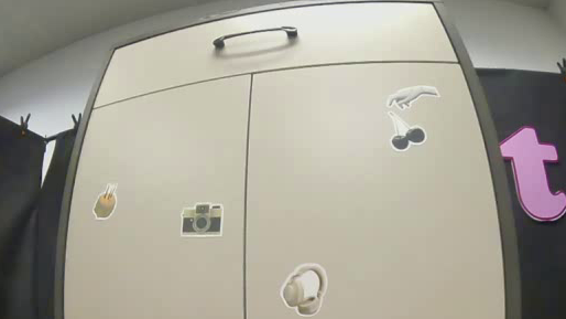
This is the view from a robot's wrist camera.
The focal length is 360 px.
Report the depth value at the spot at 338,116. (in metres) about 0.389 meters
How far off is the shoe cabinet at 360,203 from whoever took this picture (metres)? about 0.336 meters
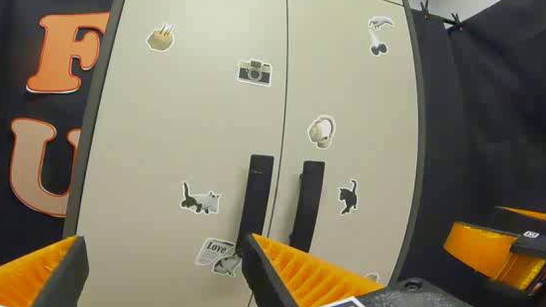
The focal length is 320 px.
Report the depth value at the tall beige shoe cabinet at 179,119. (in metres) about 0.403 meters
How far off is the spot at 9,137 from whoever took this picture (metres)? about 0.690 meters
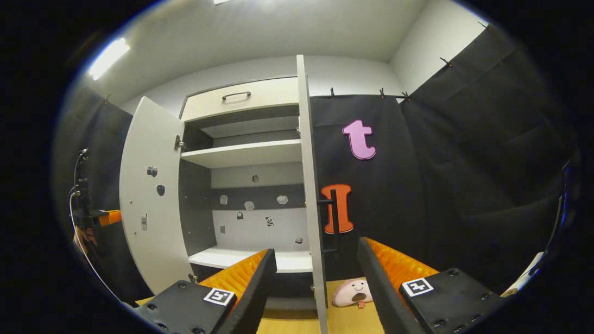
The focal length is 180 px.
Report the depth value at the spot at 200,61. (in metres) about 1.381 meters
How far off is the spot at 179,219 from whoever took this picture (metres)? about 0.338 meters
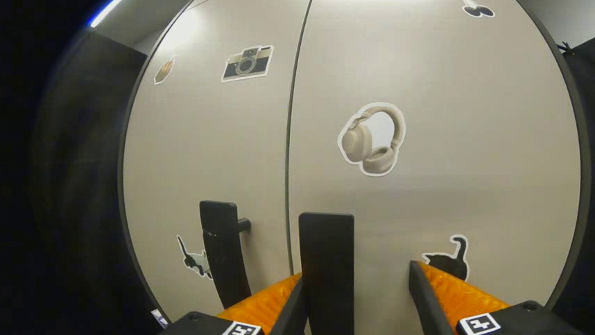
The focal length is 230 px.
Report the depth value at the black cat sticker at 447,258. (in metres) about 0.110 meters
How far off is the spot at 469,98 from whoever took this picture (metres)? about 0.116 meters
